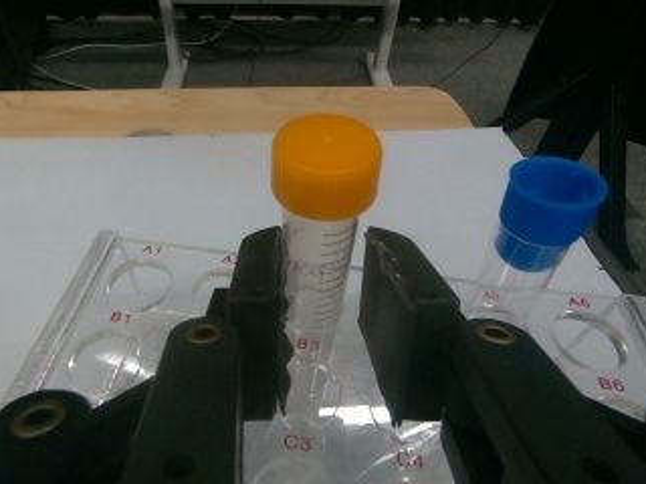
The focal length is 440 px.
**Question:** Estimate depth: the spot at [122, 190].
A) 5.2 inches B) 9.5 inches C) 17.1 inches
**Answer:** B

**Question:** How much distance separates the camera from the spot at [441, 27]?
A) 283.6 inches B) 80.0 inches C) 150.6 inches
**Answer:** B

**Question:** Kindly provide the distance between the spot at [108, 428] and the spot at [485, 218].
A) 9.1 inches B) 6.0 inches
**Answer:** A

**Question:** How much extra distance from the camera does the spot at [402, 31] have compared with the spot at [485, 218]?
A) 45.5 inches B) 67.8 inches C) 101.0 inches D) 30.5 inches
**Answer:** B

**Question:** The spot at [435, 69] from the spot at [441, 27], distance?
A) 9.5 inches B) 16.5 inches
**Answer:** B

